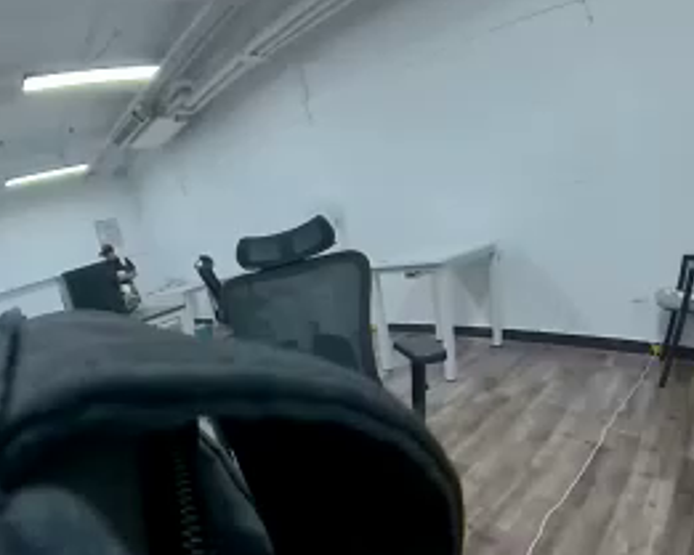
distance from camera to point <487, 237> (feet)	11.0
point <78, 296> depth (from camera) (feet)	7.7
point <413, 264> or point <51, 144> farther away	point <51, 144>
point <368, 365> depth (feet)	4.6
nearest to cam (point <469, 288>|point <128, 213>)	point <469, 288>
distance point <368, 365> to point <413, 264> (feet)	4.6
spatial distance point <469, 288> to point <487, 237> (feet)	1.4
